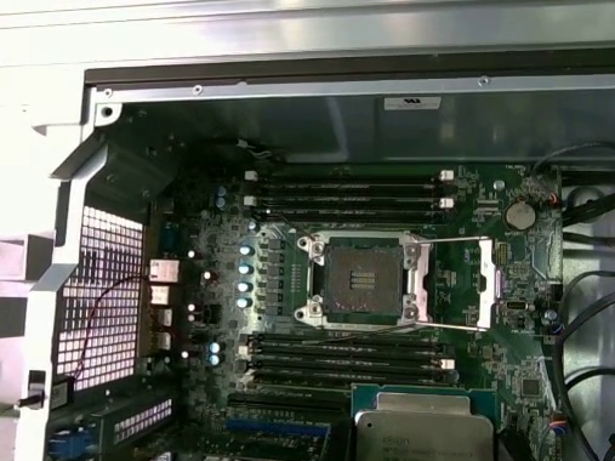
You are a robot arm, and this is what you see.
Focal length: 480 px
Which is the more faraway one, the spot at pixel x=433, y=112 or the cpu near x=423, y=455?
the spot at pixel x=433, y=112
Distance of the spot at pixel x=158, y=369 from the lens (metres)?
0.351 metres
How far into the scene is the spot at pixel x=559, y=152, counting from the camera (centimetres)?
31.3 centimetres
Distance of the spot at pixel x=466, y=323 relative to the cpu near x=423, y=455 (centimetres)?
21.0 centimetres
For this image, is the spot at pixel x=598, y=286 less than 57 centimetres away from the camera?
yep
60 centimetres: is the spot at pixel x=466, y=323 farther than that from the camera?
nope
